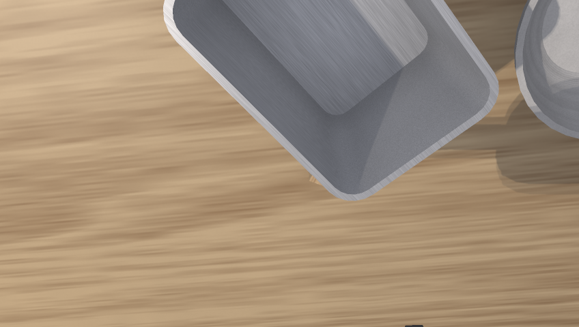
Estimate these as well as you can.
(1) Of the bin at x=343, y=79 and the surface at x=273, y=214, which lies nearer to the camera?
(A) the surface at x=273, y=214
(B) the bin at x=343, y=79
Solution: B
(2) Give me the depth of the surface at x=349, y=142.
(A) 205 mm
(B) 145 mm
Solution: A
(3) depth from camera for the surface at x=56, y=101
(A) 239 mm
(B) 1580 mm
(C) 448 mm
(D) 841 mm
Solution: A
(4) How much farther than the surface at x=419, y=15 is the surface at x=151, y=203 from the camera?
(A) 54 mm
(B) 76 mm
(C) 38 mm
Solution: B
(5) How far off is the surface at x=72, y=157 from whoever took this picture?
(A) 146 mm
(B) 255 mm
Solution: B
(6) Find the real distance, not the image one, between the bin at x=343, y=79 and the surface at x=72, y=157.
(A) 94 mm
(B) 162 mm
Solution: B
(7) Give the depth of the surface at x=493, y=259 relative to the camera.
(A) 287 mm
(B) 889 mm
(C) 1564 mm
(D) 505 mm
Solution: A
